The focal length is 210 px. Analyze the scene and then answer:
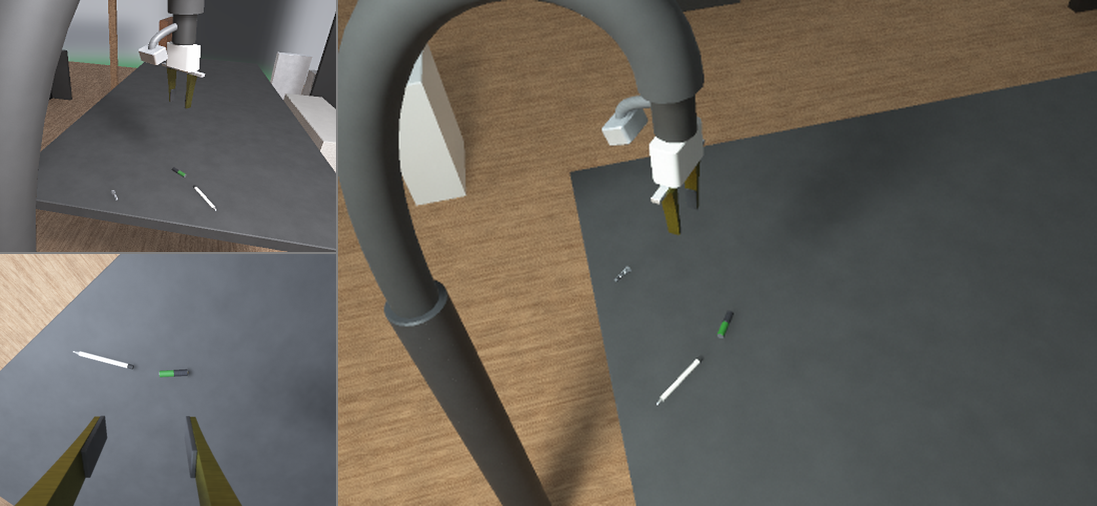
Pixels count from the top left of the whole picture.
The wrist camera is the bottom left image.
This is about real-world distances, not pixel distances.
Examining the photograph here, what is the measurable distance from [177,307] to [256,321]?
0.117 m

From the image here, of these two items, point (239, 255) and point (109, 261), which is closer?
point (239, 255)

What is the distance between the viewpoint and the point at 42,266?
3.402 ft

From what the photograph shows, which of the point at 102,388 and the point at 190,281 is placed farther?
the point at 102,388

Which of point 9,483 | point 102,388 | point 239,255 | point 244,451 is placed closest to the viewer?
point 239,255

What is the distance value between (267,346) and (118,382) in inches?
9.43

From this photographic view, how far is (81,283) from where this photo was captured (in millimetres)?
1064

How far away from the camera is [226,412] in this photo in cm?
35.9

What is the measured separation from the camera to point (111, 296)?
0.293 m

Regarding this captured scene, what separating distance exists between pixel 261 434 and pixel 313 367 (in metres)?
0.140

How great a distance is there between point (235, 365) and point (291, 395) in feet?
0.367

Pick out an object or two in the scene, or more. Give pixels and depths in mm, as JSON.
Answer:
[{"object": "battery", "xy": [173, 373], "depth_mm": 323}, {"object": "pen", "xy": [104, 360], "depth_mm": 319}]

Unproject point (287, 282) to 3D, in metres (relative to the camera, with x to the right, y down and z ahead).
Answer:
(0.163, -0.134, 0.286)

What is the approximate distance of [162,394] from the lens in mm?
348

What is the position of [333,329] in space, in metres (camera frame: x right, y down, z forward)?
(0.245, -0.074, 0.309)

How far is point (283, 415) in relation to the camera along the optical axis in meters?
0.361

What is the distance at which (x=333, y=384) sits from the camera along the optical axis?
34.0cm

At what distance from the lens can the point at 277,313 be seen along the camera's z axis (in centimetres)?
30.1
